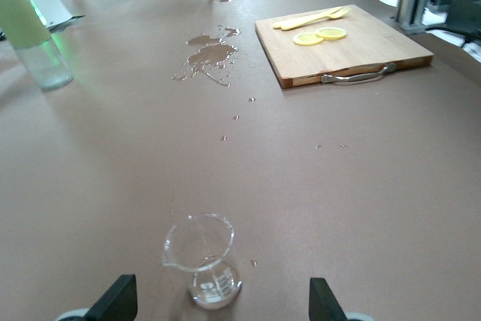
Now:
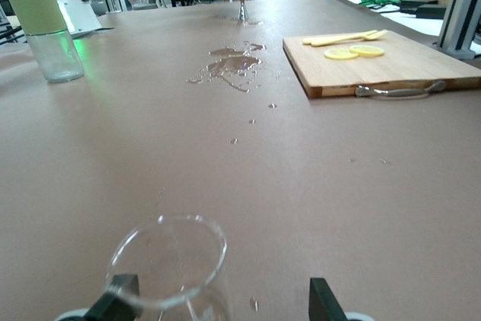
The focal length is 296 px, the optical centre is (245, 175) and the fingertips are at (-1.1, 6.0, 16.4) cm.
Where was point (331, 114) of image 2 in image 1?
[302, 104]
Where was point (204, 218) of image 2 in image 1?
[218, 214]
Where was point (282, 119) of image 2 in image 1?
[261, 112]
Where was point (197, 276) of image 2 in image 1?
[216, 250]
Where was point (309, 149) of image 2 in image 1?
[285, 140]
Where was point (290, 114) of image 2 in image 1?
[268, 107]
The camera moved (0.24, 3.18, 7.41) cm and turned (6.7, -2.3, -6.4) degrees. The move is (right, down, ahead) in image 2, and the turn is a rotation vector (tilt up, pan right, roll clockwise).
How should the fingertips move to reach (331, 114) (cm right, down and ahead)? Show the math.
Match in image 1: (302, 104)
Lens distortion: small
With the camera's turn undone = (302, 104) rotated by (-6.7, 2.3, 6.4) degrees = (319, 147)
Shift in y = 147 - 114 = 33 px
Pixels from centre = 147 - 175 = -28 px
Depth = (focal length · move down - pixels from centre · move ahead) / shift = (296 · 3.18 - (-28) · 7.41) / 33 = (941.28 - (-207.48)) / 33 = 1148.76 / 33 = 34.8 cm
Right of the camera = (x - centre x) · depth / focal length = (331 - 245) · 34.8 / 296 = 10.1 cm
Down from the camera = (y - centre y) · depth / focal length = (114 - 175) · 34.8 / 296 = -7.2 cm
From the fingertips = (right, down, depth) - fingertips = (10.1, -7.2, 34.8) - (-1.1, 6.0, 16.4) = (11.2, -13.2, 18.4) cm
Would closing now pinch that exact spot? no
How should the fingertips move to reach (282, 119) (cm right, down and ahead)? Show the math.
Match in image 1: (261, 112)
Lens distortion: small
With the camera's turn undone = (261, 112) rotated by (-6.7, 2.3, 6.4) degrees = (277, 150)
Shift in y = 150 - 119 = 31 px
Pixels from centre = 150 - 175 = -25 px
Depth = (focal length · move down - pixels from centre · move ahead) / shift = (296 · 3.18 - (-25) · 7.41) / 31 = (941.28 - (-185.25)) / 31 = 1126.53 / 31 = 36.3 cm
Right of the camera = (x - centre x) · depth / focal length = (282 - 245) · 36.3 / 296 = 4.5 cm
Down from the camera = (y - centre y) · depth / focal length = (119 - 175) · 36.3 / 296 = -6.9 cm
From the fingertips = (right, down, depth) - fingertips = (4.5, -6.9, 36.3) - (-1.1, 6.0, 16.4) = (5.6, -12.9, 19.9) cm
Would closing now pinch that exact spot? no
